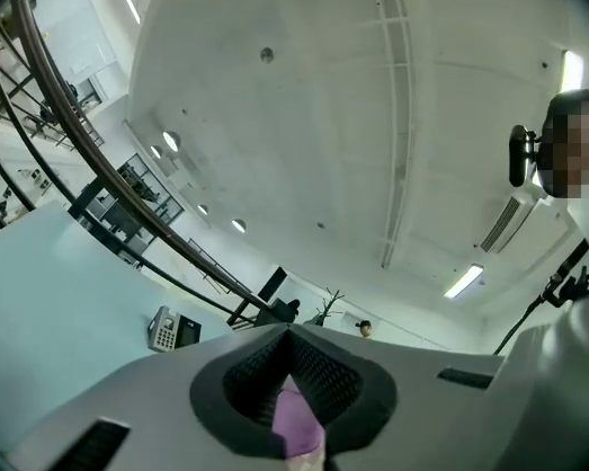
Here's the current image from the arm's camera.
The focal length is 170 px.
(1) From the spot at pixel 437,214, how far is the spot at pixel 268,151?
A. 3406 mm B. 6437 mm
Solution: A
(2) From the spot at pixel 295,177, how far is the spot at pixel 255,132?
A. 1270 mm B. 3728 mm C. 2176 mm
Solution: A
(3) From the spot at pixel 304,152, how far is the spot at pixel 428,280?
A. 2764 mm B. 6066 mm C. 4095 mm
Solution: C
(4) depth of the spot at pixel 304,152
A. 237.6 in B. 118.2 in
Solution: B
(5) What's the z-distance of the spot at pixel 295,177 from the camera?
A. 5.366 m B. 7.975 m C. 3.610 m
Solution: C
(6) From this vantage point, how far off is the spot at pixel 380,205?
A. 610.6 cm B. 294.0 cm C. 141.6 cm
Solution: B
